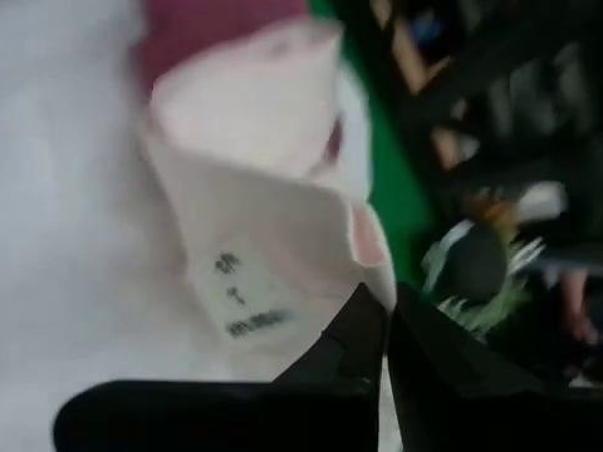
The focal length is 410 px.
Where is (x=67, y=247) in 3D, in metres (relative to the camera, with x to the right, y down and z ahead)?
(-0.110, 0.010, 0.199)

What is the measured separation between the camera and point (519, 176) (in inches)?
7.34

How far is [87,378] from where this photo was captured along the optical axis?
0.195 metres

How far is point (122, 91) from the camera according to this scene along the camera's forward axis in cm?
23.2

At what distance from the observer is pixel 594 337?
1.839 feet

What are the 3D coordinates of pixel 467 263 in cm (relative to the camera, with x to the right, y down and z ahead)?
(16.5, 3.7, 39.0)

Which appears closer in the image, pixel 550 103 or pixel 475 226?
pixel 550 103

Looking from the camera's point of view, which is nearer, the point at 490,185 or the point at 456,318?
the point at 490,185

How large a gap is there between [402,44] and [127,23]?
0.368 meters

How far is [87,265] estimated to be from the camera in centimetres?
20.4

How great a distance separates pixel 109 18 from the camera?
23.6cm

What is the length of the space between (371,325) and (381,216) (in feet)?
1.147

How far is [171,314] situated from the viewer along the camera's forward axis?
0.228 metres

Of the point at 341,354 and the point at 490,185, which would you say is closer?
the point at 341,354

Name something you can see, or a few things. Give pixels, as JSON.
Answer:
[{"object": "white cloth", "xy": [266, 263]}]

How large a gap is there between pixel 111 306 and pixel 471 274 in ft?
1.048

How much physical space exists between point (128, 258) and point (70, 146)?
0.062m

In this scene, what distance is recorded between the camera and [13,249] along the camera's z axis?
18.5 cm
